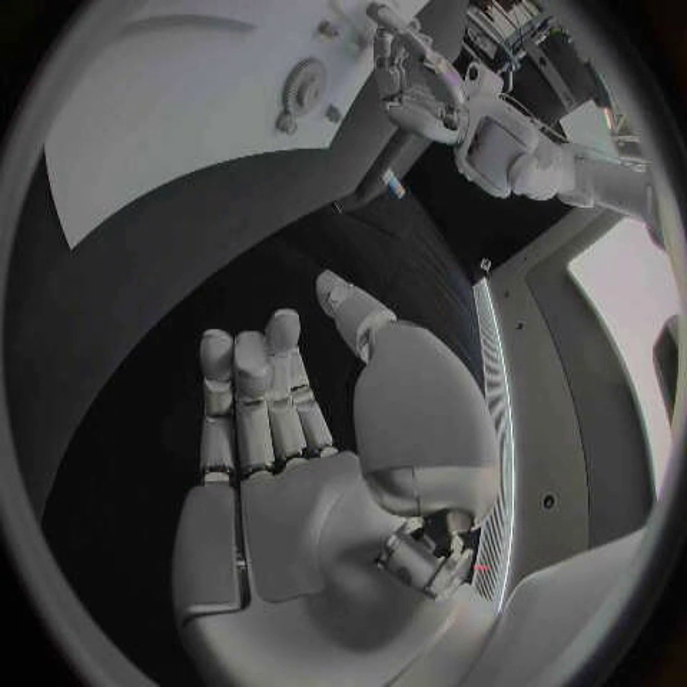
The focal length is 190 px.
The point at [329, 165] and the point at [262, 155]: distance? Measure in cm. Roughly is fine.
approximately 25 cm
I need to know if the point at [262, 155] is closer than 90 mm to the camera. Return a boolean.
false
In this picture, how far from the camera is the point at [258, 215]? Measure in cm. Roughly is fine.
approximately 31 cm
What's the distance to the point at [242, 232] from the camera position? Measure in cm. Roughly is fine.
approximately 31 cm
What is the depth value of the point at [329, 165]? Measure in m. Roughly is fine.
approximately 0.39 m
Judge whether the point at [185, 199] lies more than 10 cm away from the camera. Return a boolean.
true
